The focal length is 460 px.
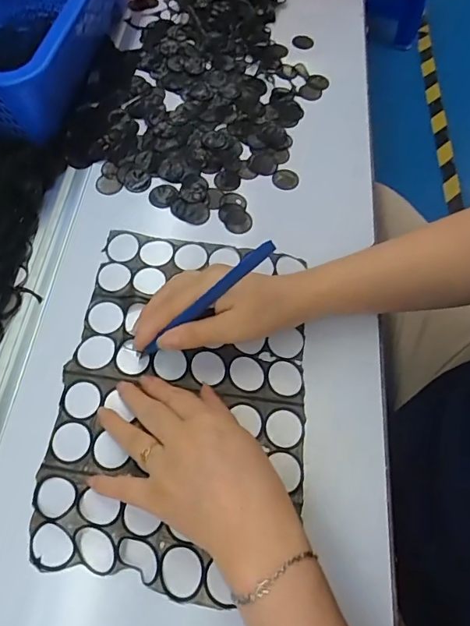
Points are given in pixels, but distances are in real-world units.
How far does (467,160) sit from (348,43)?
1.141 m

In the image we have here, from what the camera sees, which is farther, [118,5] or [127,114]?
[118,5]

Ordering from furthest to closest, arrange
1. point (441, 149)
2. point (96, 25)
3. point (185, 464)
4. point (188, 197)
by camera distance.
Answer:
point (441, 149) → point (96, 25) → point (188, 197) → point (185, 464)

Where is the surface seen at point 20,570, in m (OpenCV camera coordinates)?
(-0.164, 0.196, 0.347)

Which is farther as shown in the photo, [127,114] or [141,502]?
[127,114]

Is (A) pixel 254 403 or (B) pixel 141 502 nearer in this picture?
(B) pixel 141 502

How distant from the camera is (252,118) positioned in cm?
52.4

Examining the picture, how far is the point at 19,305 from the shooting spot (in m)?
0.402

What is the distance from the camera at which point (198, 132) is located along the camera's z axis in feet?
1.670

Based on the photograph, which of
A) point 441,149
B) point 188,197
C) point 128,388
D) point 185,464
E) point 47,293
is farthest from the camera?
point 441,149

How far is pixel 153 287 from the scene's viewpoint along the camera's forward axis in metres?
0.416

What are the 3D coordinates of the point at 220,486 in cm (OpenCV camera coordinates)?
(-1.0, 11.0, 29.4)

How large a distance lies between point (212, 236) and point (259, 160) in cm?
11.3

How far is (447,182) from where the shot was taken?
1.452 m

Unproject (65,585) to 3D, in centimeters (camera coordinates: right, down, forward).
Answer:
(-13.2, 20.9, 35.2)

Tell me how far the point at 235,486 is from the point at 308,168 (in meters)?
0.345

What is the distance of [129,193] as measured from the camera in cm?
46.7

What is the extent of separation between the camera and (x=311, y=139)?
51.9cm

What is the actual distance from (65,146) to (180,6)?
0.921 feet

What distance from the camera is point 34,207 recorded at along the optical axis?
44.4 cm

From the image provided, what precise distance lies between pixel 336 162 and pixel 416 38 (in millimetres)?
1636

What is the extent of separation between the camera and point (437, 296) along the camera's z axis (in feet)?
1.293

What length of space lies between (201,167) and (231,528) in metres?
0.352
